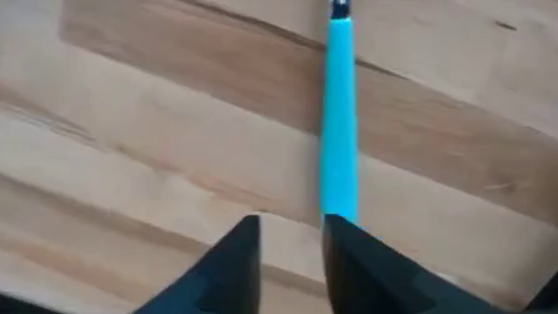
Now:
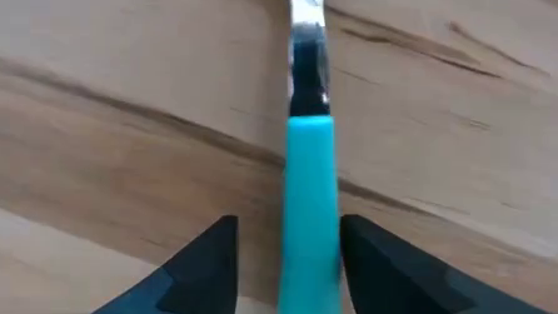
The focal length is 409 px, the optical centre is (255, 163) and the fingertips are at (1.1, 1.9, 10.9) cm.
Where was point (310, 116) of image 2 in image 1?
[339, 19]
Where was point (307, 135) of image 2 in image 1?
[336, 29]
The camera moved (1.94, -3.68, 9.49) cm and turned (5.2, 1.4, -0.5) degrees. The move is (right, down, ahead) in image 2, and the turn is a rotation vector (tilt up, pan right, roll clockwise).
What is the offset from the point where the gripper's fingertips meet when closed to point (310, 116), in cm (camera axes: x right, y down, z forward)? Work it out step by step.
Match in image 1: (339, 19)
Lens distortion: small
With the camera's turn undone = (339, 19) rotated by (-5.2, -1.4, 0.5) degrees = (328, 61)
Disparity in y = 61 − 116 = -55 px
Pixels from centre = 61 − 163 = -102 px
Depth = (focal length × move down − pixels from centre × move ahead) / disparity = (409 × (-3.68) − (-102) × 9.49) / (-55) = (-1505.12 − (-967.98)) / (-55) = -537.14 / (-55) = 9.8 cm
Right of the camera = (x − centre x) × depth / focal length = (310 − 255) × 9.8 / 409 = 1.3 cm
Down from the camera = (y − centre y) × depth / focal length = (116 − 163) × 9.8 / 409 = -1.1 cm
From the fingertips = (right, down, depth) − fingertips = (1.3, -1.1, 9.8) − (1.1, 1.9, 10.9) = (0.2, -3.0, -1.1) cm
Between the fingers? no
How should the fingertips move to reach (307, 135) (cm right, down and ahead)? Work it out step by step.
Match in image 1: (336, 29)
Lens distortion: small
With the camera's turn undone = (336, 29) rotated by (-5.2, -1.4, 0.5) degrees = (325, 70)
Disparity in y = 70 − 135 = -65 px
Pixels from centre = 70 − 163 = -93 px
Depth = (focal length × move down − pixels from centre × move ahead) / disparity = (409 × (-3.68) − (-93) × 9.49) / (-65) = (-1505.12 − (-882.57)) / (-65) = -622.55 / (-65) = 9.6 cm
Right of the camera = (x − centre x) × depth / focal length = (307 − 255) × 9.6 / 409 = 1.2 cm
Down from the camera = (y − centre y) × depth / focal length = (135 − 163) × 9.6 / 409 = -0.7 cm
From the fingertips = (right, down, depth) − fingertips = (1.2, -0.7, 9.6) − (1.1, 1.9, 10.9) = (0.1, -2.6, -1.3) cm
Between the fingers? no
